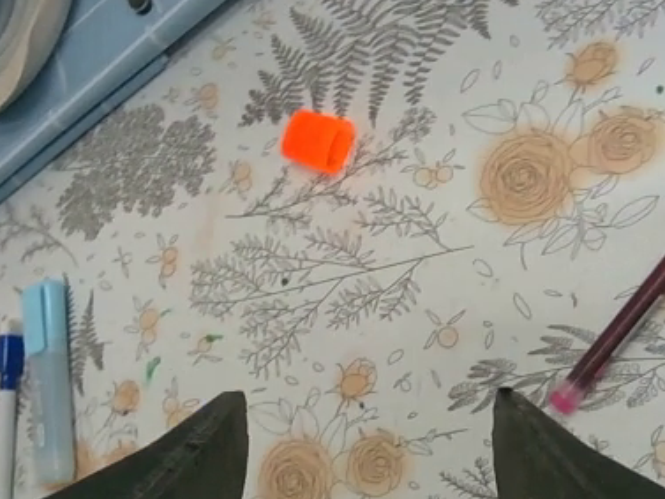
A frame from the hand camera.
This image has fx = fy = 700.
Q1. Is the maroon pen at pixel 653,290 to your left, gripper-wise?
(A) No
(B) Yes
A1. A

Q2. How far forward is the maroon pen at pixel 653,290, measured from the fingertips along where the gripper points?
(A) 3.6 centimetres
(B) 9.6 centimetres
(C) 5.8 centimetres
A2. B

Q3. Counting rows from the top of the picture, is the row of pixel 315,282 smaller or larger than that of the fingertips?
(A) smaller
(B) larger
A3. A

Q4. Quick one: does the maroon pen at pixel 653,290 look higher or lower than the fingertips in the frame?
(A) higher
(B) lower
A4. A

